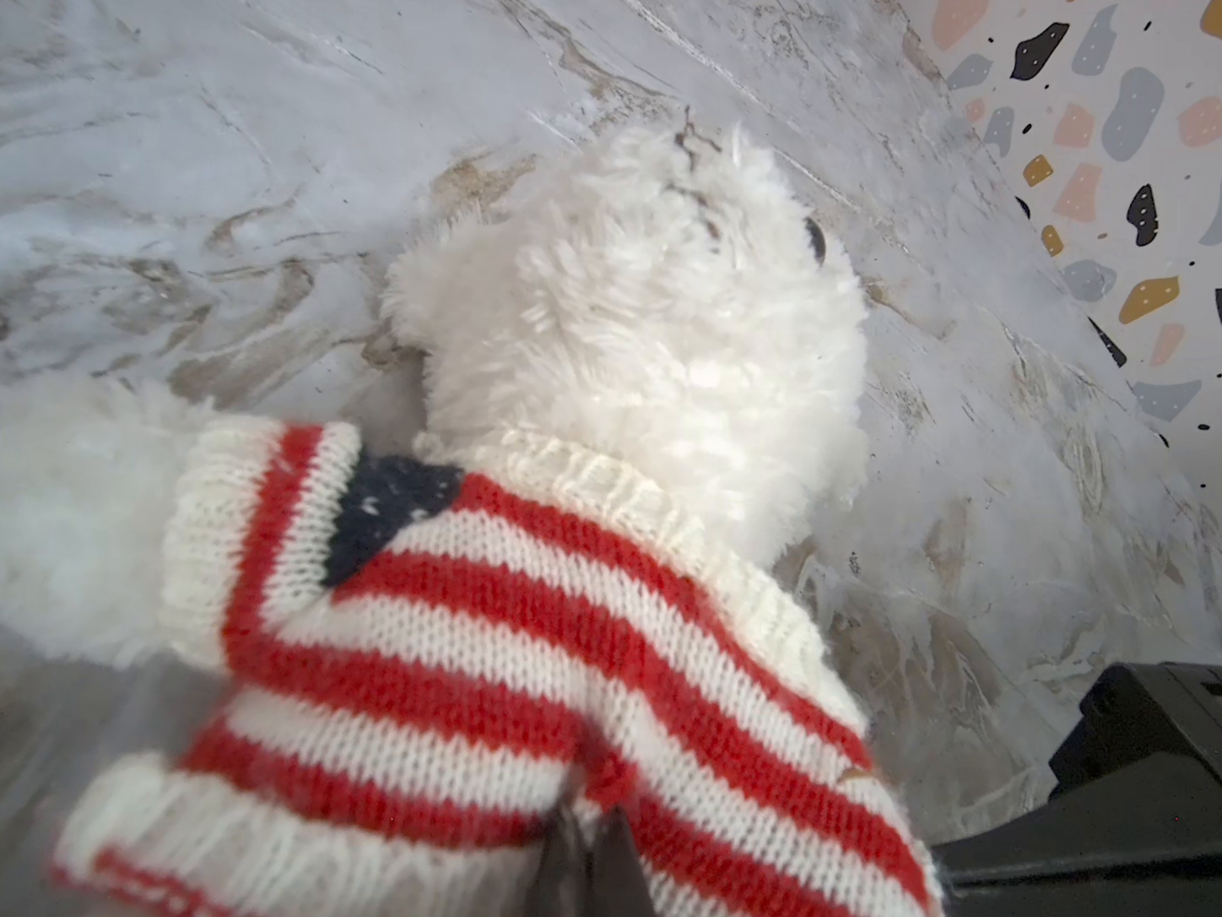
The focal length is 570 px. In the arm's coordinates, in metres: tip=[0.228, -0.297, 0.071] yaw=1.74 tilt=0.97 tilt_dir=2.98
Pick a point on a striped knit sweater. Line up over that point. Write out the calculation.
Striped knit sweater: pixel (487, 639)
Spot straight below the gripper: (474, 833)
Error right in the image ≈ -0.019 m, ignoring height (the point only appears right of the landing spot because of the viewpoint)
Error up in the image ≈ 0.029 m
Image right, in the arm's axes = (cos(yaw), sin(yaw)) = (cos(1.74), sin(1.74)) = (-0.168, 0.986)
Image up, in the arm's axes = (-sin(yaw), cos(yaw)) = (-0.986, -0.168)
Move = error right × image right + error up × image up = -0.019 × (-0.168, 0.986) + 0.029 × (-0.986, -0.168) = (-0.025, -0.024) m
Goal = tip + move = (0.228, -0.297) + (-0.025, -0.024) = (0.203, -0.321) m
Distance to move = √((-0.025)² + (-0.024)²) = 0.035 m
Lined up to begin with (within 0.02 m)? 0.035 ≥ 0.02, so no
